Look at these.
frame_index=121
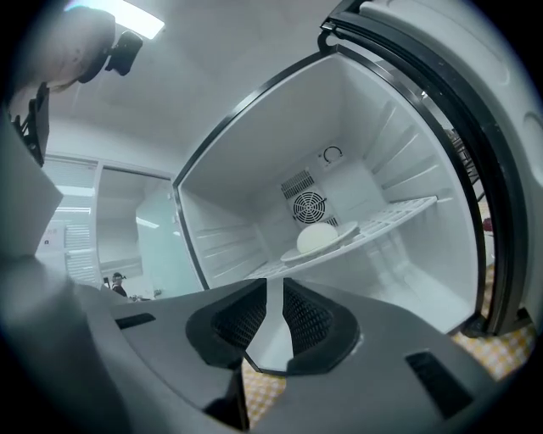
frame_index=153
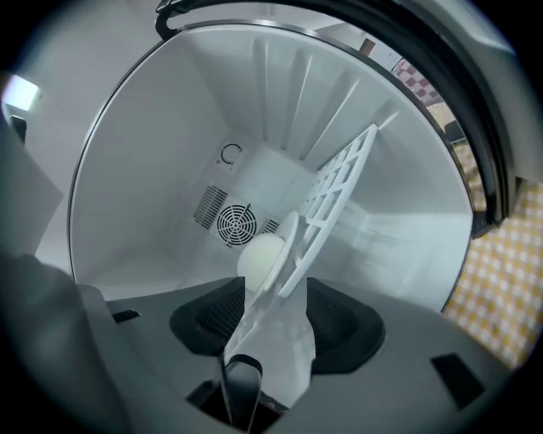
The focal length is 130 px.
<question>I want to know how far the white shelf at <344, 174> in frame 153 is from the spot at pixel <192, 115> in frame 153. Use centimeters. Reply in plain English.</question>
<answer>That's roughly 22.6 cm.</answer>
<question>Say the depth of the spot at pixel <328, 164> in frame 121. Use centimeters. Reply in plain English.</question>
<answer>I'd say 30.0 cm.</answer>
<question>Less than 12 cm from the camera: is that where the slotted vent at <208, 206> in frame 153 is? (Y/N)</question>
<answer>N</answer>
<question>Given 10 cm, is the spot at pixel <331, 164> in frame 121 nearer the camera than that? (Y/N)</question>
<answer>N</answer>
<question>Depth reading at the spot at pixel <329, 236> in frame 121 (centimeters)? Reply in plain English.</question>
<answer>It's about 19.6 cm away.</answer>
